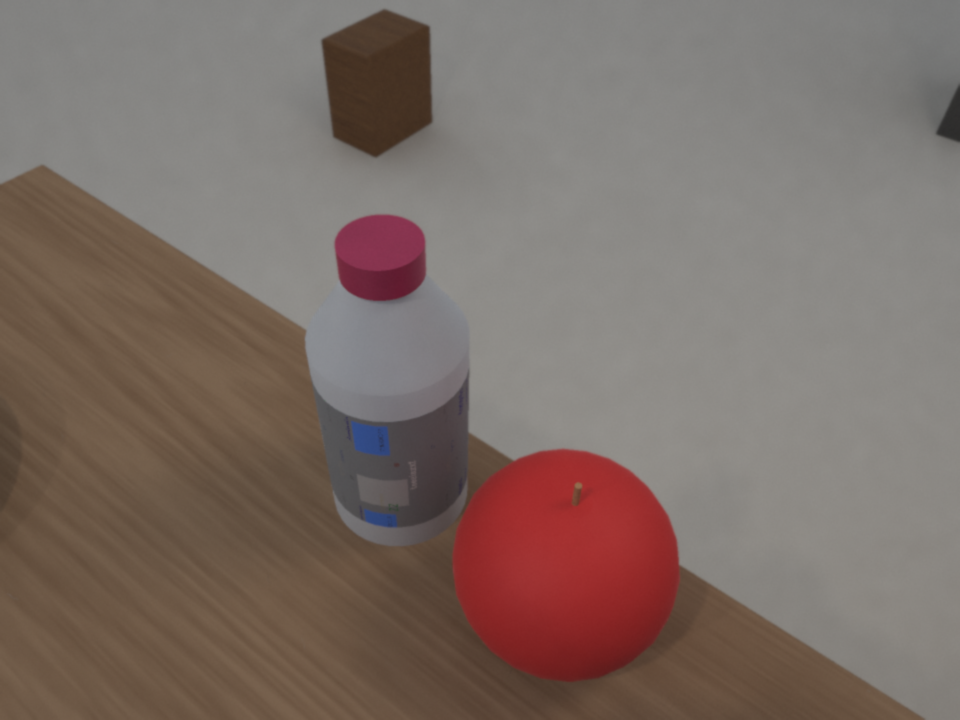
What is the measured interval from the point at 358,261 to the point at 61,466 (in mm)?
208

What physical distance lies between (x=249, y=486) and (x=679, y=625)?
19.6 cm

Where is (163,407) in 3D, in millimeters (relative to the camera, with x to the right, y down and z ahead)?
(-156, 23, 405)

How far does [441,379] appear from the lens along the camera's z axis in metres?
0.29

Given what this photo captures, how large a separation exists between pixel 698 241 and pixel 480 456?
1.54 meters

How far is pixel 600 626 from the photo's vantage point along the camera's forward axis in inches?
10.58

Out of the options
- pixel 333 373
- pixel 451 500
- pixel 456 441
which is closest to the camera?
pixel 333 373

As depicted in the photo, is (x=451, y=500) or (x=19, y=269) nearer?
(x=451, y=500)

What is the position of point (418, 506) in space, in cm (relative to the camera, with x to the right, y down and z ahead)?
(-2.5, 6.0, 33.6)

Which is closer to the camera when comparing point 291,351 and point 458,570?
point 458,570

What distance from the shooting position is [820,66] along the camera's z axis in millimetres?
2393

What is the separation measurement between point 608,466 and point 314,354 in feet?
0.37

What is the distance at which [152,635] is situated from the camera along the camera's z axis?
32.5 cm

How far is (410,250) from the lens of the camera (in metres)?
0.27

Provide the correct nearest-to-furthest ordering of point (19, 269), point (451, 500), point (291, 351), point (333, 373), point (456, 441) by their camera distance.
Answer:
1. point (333, 373)
2. point (456, 441)
3. point (451, 500)
4. point (291, 351)
5. point (19, 269)

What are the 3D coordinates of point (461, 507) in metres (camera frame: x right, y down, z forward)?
(-0.008, 0.065, 0.365)

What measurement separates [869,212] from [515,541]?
6.221 ft

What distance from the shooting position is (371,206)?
6.168ft

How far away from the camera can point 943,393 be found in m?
1.52

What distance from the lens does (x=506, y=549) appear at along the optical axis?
0.28 m

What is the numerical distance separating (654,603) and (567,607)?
0.104ft

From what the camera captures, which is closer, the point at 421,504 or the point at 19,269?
the point at 421,504

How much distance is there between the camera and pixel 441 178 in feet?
6.44
